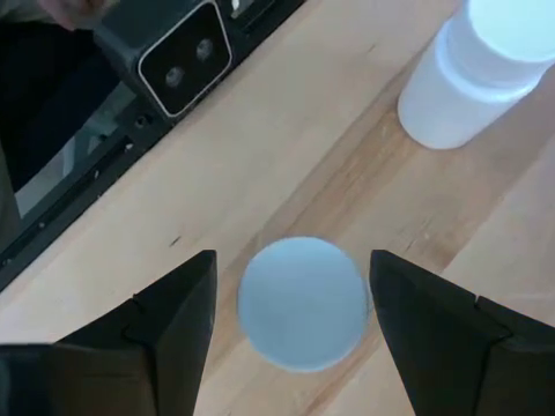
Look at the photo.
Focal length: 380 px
Q1. Along the horizontal axis, does the gripper sit right of the white pill bottle?
Options: No | Yes
A1. No

Q2. Direction check: does moving the round cap @ column 303, row 298 to the white pill bottle mean going left or right in the image?
Options: left | right
A2. right

Q3. Looking at the frame, which way is the white pill bottle from the round cap @ column 303, row 298, up or down?
Options: up | down
A3. up

